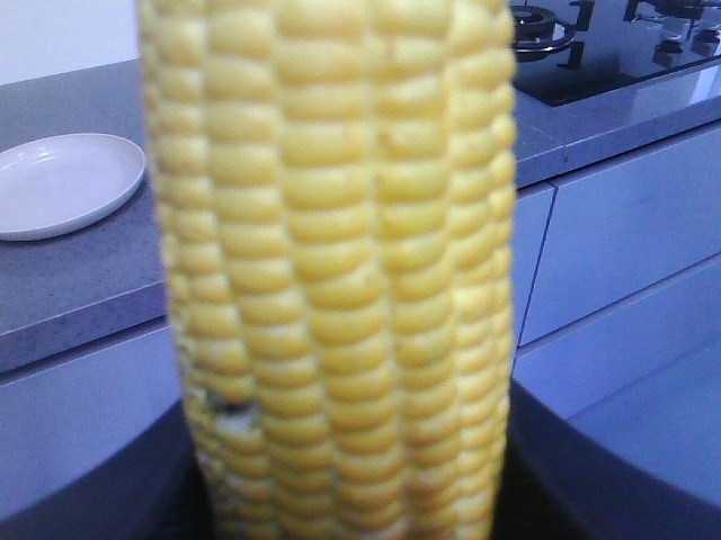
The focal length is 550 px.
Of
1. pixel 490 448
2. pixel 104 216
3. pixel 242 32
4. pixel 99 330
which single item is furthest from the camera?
pixel 104 216

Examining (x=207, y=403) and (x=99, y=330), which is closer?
(x=207, y=403)

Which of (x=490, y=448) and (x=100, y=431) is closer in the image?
(x=490, y=448)

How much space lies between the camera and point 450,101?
0.224ft

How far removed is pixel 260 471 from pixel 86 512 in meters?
0.02

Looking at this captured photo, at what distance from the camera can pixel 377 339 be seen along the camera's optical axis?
0.235ft

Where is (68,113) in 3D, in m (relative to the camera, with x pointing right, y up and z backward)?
(-0.408, 0.193, -0.826)

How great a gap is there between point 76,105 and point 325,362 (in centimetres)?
90.3

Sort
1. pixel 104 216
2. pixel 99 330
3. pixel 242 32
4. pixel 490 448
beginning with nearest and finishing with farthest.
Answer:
pixel 242 32 < pixel 490 448 < pixel 99 330 < pixel 104 216

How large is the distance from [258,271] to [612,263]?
1.02 m

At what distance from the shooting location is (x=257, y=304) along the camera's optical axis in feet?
0.23

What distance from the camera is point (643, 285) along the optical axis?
1093 millimetres

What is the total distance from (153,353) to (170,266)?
1.765ft

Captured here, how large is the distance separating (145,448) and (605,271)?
1.02 m

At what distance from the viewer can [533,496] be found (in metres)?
0.07

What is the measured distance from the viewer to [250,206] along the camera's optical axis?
0.07 m

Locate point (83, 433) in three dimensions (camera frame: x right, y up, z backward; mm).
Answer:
(-287, -206, -616)

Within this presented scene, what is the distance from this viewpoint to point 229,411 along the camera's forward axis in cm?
7.6

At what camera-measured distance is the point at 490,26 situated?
0.229 feet

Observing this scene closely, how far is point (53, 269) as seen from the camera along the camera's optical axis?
561 millimetres

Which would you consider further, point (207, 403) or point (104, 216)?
point (104, 216)

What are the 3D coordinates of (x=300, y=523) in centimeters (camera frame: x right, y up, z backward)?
(-0.7, -4.0, -8.0)

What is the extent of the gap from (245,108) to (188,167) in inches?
0.44
